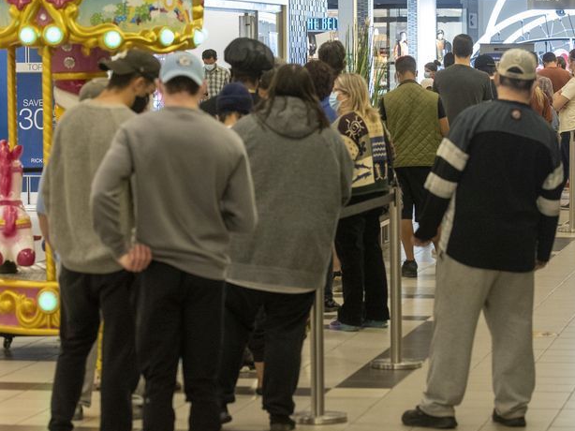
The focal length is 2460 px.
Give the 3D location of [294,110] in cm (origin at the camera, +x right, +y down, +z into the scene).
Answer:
(3, -40, 940)

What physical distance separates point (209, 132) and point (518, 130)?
229 centimetres

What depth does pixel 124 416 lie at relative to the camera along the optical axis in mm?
8648

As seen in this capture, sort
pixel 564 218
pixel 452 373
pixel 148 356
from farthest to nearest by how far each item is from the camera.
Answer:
pixel 564 218 → pixel 452 373 → pixel 148 356

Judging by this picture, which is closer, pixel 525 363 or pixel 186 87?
pixel 186 87

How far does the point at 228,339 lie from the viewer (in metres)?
9.50

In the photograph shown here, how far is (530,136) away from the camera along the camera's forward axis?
9.59 m

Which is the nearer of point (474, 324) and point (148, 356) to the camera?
point (148, 356)

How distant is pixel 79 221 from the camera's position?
28.1 ft

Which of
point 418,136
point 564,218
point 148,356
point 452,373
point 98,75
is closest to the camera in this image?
point 148,356

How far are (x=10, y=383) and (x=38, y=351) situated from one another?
1530 millimetres

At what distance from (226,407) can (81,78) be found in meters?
2.87

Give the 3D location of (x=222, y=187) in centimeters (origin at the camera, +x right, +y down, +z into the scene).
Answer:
(-20, -9, 768)

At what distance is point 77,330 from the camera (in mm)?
8728

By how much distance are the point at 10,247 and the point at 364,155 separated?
1.97 m

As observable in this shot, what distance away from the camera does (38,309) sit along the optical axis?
41.0ft

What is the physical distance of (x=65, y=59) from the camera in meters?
12.4

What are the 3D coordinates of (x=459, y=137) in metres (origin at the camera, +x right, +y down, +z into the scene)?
(0.68, -0.31, 9.68)

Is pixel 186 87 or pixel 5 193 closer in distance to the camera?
pixel 186 87

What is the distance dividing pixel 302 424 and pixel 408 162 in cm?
632

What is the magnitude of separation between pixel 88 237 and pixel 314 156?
45.5 inches

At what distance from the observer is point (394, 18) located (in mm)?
66207

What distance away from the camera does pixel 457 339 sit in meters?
9.77
